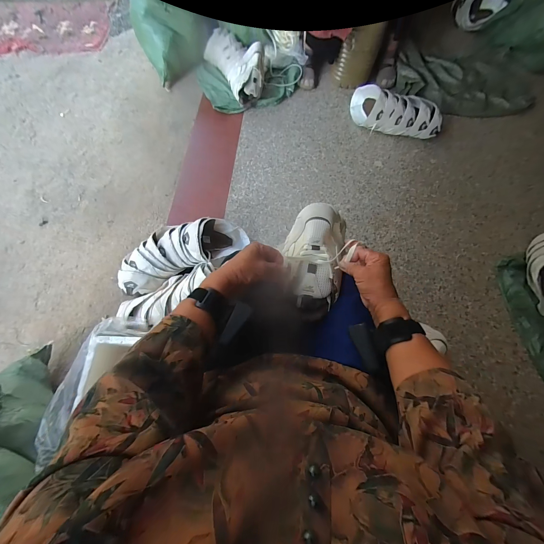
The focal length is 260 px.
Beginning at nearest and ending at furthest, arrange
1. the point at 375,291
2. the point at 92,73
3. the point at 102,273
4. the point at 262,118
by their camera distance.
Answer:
the point at 375,291, the point at 102,273, the point at 262,118, the point at 92,73

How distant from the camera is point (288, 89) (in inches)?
49.88

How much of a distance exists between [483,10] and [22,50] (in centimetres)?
284.0

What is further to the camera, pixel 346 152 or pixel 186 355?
pixel 346 152

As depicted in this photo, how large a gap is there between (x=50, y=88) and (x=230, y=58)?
3.586ft

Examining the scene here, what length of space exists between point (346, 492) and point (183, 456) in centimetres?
13.7

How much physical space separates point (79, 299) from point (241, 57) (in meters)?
1.218

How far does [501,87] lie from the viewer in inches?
53.30

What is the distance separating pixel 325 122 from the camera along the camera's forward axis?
4.018ft

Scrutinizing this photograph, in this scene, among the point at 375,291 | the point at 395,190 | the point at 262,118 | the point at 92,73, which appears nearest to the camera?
the point at 375,291

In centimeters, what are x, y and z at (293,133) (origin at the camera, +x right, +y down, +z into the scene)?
(10.1, -64.1, 119.3)

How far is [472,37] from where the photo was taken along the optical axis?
1.526 metres

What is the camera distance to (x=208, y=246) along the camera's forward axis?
88.3cm

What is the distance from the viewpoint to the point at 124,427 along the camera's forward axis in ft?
0.781

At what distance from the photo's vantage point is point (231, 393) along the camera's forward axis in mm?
351

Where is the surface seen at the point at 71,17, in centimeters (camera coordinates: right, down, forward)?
(-135.0, -171.5, 173.5)

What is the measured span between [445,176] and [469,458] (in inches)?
48.10

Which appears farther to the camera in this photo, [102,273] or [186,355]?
[102,273]

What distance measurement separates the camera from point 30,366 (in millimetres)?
761

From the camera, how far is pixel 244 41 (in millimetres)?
1248

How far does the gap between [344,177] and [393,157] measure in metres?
0.265

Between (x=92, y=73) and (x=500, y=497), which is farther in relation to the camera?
(x=92, y=73)

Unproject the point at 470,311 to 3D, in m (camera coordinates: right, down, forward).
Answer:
(0.701, 0.141, 0.909)
